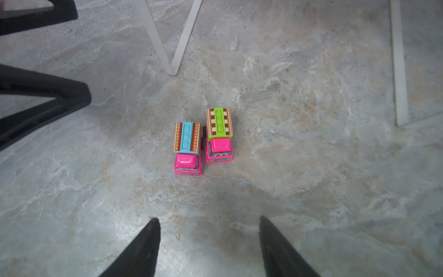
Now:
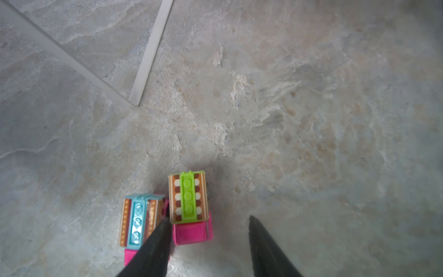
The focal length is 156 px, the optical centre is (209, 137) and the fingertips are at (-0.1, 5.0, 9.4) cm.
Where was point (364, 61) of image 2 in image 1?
[336, 50]
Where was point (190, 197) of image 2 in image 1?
[221, 122]
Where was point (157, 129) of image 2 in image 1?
[190, 91]
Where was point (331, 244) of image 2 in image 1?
[314, 166]
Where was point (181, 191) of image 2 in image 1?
[215, 118]
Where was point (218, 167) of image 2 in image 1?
[235, 116]
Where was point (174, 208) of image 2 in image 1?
[211, 128]
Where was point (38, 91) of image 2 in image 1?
[98, 63]
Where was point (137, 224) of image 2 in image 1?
[186, 137]
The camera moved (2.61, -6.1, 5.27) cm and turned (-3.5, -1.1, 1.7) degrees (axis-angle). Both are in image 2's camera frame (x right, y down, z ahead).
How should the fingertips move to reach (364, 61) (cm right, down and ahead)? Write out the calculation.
Same point in image 1: (336, 50)
Lens distortion: small, but non-square pixels can throw off triangulation
Estimated depth: about 14.7 cm
Right of the camera: about 14.7 cm
Down from the camera: about -6.8 cm
From the fingertips = (right, down, depth) - fingertips = (14.7, -6.8, 14.7) - (-0.1, 5.0, 9.4) = (14.8, -11.8, 5.3) cm
Between the fingers? no
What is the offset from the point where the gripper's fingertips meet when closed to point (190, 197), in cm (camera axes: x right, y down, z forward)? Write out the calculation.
Same point in image 1: (221, 122)
Lens distortion: small
Corrected for the turn = (221, 122) rotated by (3.5, 1.1, -1.7) degrees = (224, 112)
Disparity in y = 112 - 197 = -85 px
Pixels from centre = 112 - 137 = -25 px
Depth = (focal length * move down - pixels from centre * move ahead) / disparity = (156 * (-6.1) - (-25) * 5.27) / (-85) = (-951.6 - (-131.75)) / (-85) = -819.85 / (-85) = 9.6 cm
Right of the camera: about -1.2 cm
Down from the camera: about 3.5 cm
From the fingertips = (right, down, depth) - fingertips = (-1.2, 3.5, 9.6) - (-0.1, 5.0, 9.4) = (-1.1, -1.5, 0.2) cm
Between the fingers? maybe
